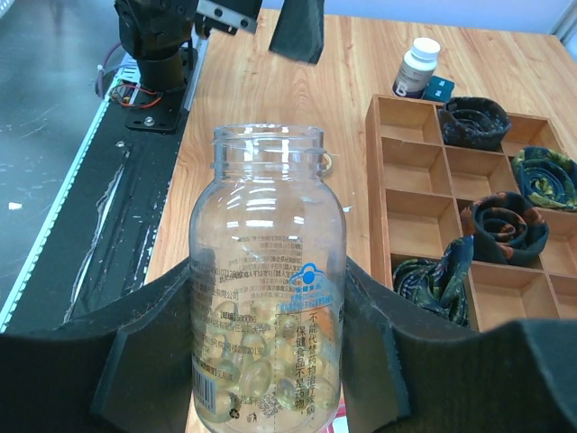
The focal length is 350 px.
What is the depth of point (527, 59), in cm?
67.4
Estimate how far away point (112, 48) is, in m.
0.584
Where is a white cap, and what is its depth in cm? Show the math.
Position in the image: (425, 49)
Edge pixels: (413, 44), (437, 53)
Size in pixels = √((437 − 413)² + (53 − 44)²) = 26 px
Actual size ≈ 3.8 cm
Distance = focal length × actual size ÷ size in pixels = 350 × 3.8 ÷ 26 = 51.2 cm
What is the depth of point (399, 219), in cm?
43.7
